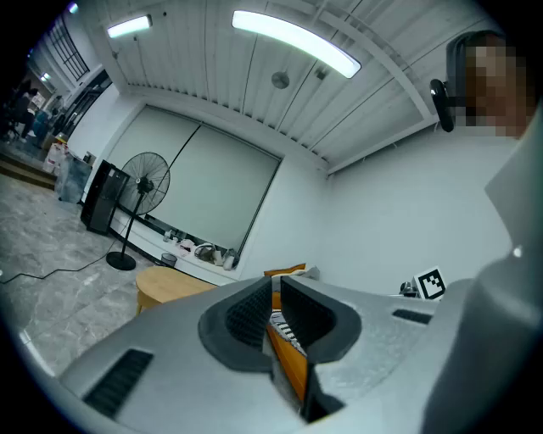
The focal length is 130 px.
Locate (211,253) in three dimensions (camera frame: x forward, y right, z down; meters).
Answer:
(1.754, -0.917, 0.588)

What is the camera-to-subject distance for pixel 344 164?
2.02m

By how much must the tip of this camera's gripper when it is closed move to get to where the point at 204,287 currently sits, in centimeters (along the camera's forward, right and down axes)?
(81.6, -59.7, 57.3)

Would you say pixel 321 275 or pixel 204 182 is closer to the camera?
pixel 321 275

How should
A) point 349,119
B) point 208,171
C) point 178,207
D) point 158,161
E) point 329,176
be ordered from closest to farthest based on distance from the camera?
1. point 158,161
2. point 349,119
3. point 178,207
4. point 208,171
5. point 329,176

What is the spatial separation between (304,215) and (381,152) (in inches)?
63.86

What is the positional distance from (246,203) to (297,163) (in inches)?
47.49

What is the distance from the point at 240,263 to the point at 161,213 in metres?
1.52

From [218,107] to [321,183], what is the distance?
243.8cm

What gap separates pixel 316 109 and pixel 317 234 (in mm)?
2031

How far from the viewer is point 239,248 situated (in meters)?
2.10

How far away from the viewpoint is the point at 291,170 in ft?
7.30

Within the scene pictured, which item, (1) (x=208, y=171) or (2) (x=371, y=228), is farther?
(1) (x=208, y=171)

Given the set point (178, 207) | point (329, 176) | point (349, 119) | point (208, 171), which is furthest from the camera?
point (329, 176)

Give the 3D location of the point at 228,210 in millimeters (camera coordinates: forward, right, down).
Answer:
(2062, -742, -65)

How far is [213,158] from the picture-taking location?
2.02 m

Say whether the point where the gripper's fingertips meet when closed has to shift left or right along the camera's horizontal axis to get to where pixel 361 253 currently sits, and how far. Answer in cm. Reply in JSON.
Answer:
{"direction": "right", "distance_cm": 104.4}

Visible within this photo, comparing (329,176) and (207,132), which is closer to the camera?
(207,132)

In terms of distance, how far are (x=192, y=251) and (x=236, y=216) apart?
883mm

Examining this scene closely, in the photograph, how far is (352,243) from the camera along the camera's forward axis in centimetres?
149.2

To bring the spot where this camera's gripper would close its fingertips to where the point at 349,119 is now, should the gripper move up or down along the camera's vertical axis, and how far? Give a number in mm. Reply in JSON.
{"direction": "up", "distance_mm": 1362}

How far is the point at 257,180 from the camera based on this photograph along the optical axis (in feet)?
7.39

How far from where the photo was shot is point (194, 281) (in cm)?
93.6

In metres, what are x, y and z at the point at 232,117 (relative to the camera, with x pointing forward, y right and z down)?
(1.897, -0.733, -1.734)

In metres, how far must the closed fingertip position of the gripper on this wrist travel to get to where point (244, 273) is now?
1.97

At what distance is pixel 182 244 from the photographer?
1680 millimetres

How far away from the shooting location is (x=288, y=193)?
2164mm
